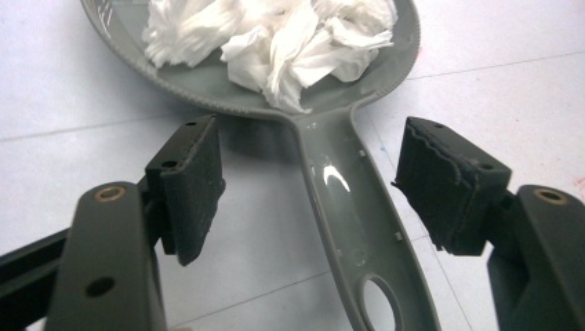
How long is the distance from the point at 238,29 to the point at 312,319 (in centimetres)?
13.8

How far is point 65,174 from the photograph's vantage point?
4.92 inches

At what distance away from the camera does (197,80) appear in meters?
0.158

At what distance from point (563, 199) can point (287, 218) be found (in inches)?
3.75

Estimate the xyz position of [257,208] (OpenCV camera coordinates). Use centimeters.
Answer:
(-1.6, 2.0, 13.6)

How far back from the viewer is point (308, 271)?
129 millimetres

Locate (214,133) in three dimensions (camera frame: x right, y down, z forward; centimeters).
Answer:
(-2.6, -1.1, 10.1)

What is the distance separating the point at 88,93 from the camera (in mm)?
142

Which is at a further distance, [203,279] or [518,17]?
[518,17]

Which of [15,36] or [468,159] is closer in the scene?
[468,159]

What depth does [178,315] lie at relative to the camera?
0.369 feet

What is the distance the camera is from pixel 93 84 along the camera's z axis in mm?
144

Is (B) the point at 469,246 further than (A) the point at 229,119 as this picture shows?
No

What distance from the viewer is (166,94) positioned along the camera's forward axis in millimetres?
151

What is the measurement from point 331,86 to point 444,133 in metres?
0.078

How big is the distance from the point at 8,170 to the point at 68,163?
0.021m

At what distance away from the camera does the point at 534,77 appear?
215 mm

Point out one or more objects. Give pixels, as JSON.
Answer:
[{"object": "paper", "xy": [276, 35]}, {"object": "dustpan handle", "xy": [352, 207]}]
